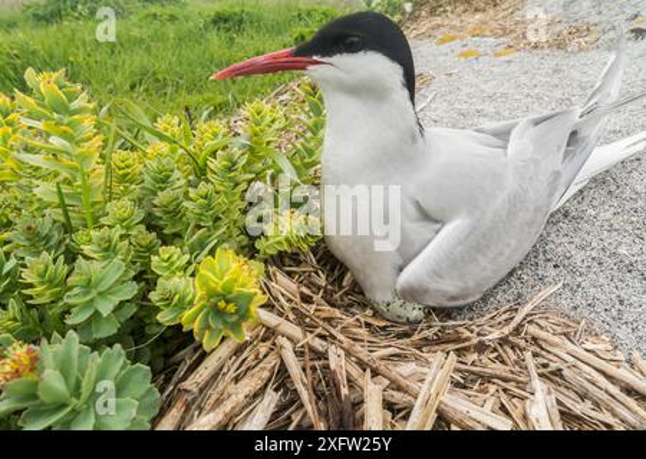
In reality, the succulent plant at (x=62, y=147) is 3.7 cm wide.
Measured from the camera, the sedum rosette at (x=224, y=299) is 35.2 cm away.
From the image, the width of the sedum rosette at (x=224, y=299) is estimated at 2.6 cm.
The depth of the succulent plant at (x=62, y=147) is 37.4 cm.
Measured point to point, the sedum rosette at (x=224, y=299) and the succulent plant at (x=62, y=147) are 9.7 cm apart.
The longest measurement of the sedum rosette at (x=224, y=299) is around 3.9 cm.
